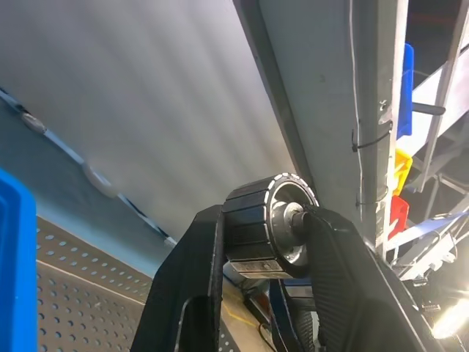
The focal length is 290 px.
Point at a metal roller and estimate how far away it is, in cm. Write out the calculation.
Pixel: (262, 210)
Edges: (269, 177), (272, 277)
Span in pixels = √((272 − 269)² + (277 − 177)²) = 100 px
True span ≈ 3.3 cm
Distance = focal length × true span ÷ span in pixels = 290 × 3.3 ÷ 100 = 9.6 cm
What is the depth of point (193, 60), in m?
0.58
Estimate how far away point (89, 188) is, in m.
0.53
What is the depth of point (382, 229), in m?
0.60
